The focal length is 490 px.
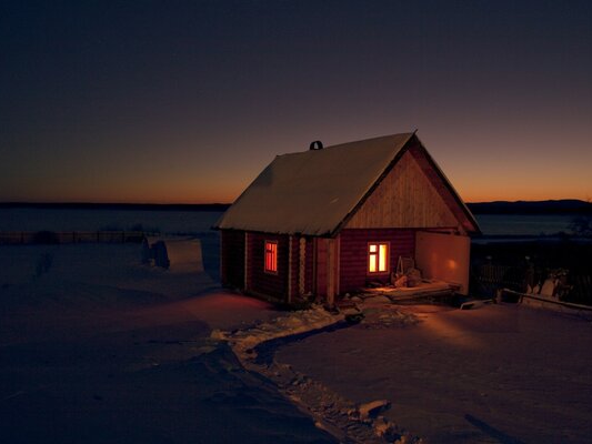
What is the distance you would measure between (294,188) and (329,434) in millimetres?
13290

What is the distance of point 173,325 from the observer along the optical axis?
1386 cm

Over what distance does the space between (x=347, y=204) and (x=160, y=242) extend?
20.3 meters

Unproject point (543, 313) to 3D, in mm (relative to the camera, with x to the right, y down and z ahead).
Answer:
(8001, 2960, 15843)

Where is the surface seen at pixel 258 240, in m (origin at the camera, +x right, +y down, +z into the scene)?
(-1.47, 0.72, 19.01)

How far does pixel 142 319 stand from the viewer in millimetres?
14997

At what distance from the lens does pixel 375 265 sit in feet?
61.4

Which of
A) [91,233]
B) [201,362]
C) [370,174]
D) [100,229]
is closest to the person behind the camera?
[201,362]

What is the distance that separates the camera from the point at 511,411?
7.70m

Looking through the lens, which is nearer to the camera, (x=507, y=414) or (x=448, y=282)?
(x=507, y=414)

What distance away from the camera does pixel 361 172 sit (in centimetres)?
1618

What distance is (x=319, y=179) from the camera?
60.3 feet

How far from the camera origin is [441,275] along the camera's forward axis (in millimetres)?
18665

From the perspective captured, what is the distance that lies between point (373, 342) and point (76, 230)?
72594 millimetres

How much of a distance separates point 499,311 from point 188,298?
38.1 ft

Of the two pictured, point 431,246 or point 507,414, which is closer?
point 507,414

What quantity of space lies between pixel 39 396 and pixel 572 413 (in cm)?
828

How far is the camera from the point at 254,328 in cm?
1322

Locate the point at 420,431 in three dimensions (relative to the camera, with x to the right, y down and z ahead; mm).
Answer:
(1754, 2952, 6894)

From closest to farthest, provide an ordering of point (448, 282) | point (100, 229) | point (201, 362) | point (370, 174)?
1. point (201, 362)
2. point (370, 174)
3. point (448, 282)
4. point (100, 229)

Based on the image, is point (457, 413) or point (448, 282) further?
point (448, 282)

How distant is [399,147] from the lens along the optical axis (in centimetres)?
1570

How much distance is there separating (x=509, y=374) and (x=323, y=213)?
749 cm
